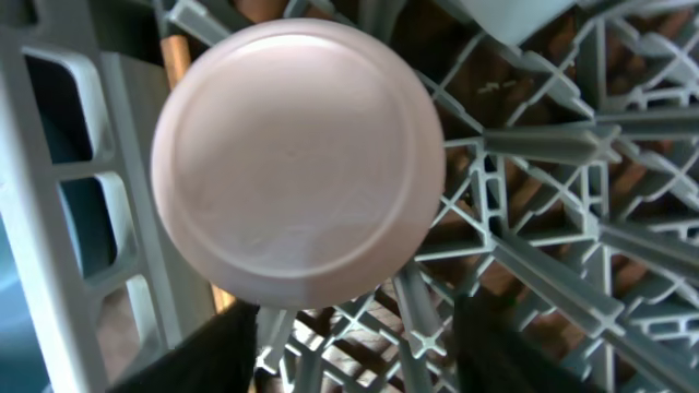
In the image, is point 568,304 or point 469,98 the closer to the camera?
point 568,304

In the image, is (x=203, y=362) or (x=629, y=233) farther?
(x=629, y=233)

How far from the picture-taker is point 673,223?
16.8 cm

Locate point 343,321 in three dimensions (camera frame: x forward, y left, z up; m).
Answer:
(0.194, 0.002, -0.069)

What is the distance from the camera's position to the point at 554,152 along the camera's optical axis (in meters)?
0.109

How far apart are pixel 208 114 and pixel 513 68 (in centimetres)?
16.0

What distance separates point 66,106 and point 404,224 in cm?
20.0

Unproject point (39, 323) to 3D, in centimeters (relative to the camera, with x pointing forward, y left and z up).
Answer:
(9.8, 8.6, -3.6)

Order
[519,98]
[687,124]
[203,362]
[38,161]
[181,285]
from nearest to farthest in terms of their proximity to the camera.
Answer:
[203,362], [38,161], [687,124], [181,285], [519,98]

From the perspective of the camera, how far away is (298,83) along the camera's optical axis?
69 mm

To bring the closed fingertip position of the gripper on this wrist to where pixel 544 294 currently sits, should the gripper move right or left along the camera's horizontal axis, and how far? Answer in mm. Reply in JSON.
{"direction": "right", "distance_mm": 72}

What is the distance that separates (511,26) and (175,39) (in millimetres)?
136

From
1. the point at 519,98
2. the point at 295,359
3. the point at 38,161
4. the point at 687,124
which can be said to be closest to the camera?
the point at 38,161

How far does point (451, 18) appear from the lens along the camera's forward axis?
17.1 centimetres

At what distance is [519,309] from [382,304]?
72 mm

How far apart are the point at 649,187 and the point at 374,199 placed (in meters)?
0.166

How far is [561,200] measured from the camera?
0.567 feet

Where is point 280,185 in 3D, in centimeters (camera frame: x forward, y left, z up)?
(7.2, 1.3, 0.2)

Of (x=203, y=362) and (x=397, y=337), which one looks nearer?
(x=203, y=362)

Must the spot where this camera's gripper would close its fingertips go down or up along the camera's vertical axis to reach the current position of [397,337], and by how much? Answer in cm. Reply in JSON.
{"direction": "down", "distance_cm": 4.2}

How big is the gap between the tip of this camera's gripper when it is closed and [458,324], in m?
0.029

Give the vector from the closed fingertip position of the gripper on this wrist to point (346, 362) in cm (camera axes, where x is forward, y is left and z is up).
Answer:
(10.8, 0.0, -6.2)

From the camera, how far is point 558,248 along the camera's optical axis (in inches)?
7.11

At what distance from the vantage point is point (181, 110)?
70mm

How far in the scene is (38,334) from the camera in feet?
0.323

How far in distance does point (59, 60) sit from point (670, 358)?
25.6 cm

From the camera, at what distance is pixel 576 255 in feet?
0.576
